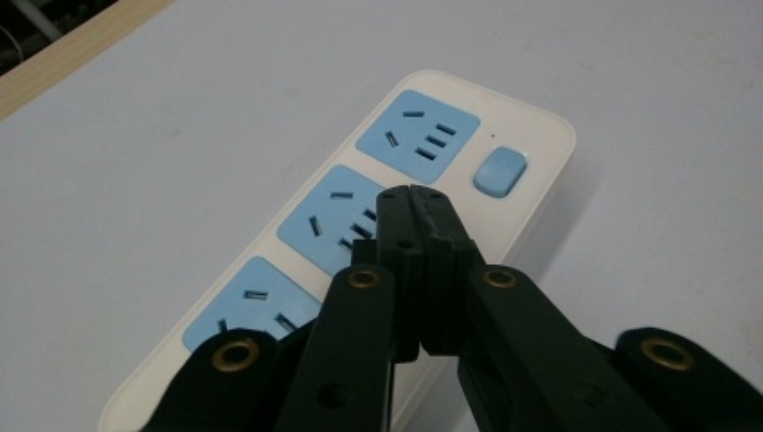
The blue switch @ (499, 171) has a depth from the camera of 13cm.
The physical width of the blue switch @ (499, 171) comes out to 1cm.
